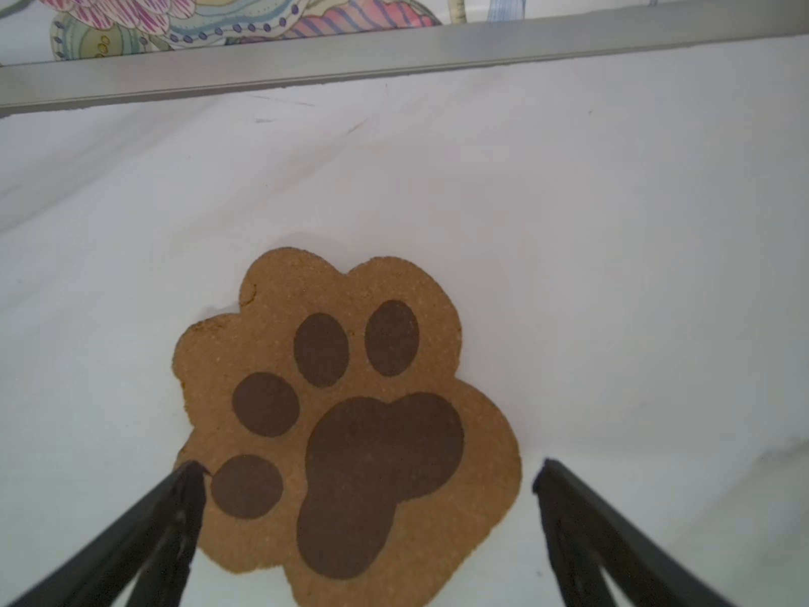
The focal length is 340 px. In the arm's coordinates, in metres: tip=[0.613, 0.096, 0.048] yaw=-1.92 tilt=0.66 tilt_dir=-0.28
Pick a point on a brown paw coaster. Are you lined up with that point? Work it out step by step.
Brown paw coaster: pixel (361, 460)
Going straight down, the gripper lands at: (367, 456)
Gap right in the image ≈ -0.002 m
Gap up in the image ≈ -0.001 m
Image right, in the arm's axes = (cos(yaw), sin(yaw)) = (cos(-1.92), sin(-1.92)) = (-0.342, -0.940)
Image up, in the arm's axes = (-sin(yaw), cos(yaw)) = (0.940, -0.342)
Move = gap right · image right + gap up · image up = -0.002 · (-0.342, -0.940) + (-0.001) · (0.940, -0.342) = (0.000, 0.002) m
New position = tip + move = (0.613, 0.096) + (0.000, 0.002) = (0.613, 0.098) m
Length of the move = √(0.000² + 0.002²) = 0.002 m
Lined up (within 0.02 m)? 0.002 < 0.02, so yes
